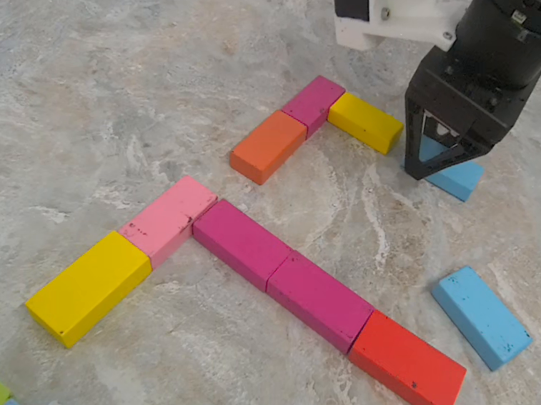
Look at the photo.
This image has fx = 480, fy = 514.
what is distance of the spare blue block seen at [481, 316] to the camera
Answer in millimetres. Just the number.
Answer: 293
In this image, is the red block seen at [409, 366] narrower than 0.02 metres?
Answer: nope
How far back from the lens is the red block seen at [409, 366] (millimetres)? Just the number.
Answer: 265
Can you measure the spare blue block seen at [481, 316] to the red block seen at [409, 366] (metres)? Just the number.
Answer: 0.060
